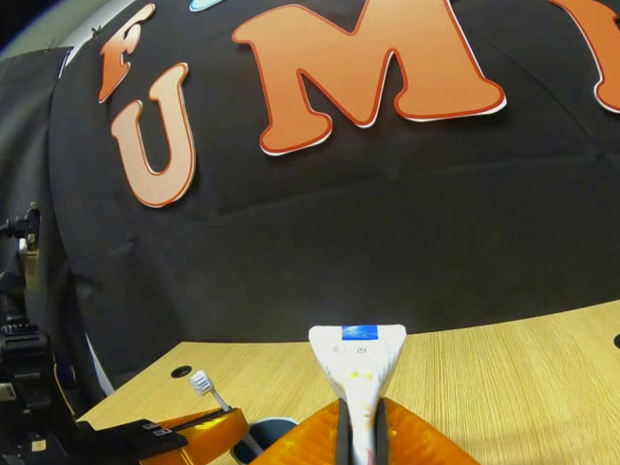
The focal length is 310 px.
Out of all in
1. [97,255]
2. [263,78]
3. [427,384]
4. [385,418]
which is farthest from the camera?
[97,255]

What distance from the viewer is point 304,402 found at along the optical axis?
0.363m

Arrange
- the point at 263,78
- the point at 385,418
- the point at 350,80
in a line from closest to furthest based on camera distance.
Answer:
the point at 385,418 < the point at 350,80 < the point at 263,78

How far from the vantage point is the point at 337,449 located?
0.079 metres

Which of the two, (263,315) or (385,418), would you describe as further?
(263,315)

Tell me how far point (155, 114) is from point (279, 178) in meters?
0.353

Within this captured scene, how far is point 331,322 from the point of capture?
0.529 metres

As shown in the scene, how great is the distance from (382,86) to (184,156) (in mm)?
378

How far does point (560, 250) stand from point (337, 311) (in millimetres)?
396

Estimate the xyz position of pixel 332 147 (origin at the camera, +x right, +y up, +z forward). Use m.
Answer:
(0.030, 0.142, 0.430)

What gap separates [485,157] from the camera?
351mm

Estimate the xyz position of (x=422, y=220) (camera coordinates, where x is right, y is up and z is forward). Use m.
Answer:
(0.160, 0.022, 0.415)

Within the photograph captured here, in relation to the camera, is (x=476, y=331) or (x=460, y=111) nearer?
(x=460, y=111)

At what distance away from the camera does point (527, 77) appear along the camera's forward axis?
285mm

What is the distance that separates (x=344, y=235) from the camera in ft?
1.535

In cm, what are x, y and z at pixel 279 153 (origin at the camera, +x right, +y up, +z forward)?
(-5.0, 14.2, 46.2)

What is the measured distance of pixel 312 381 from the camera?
0.412m

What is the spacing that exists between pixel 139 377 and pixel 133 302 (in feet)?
0.743

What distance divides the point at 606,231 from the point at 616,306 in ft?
0.521

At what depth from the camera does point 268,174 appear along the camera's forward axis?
19.03 inches

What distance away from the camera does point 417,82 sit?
13.72 inches

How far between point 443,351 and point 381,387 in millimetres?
349

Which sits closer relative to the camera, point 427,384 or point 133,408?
point 427,384
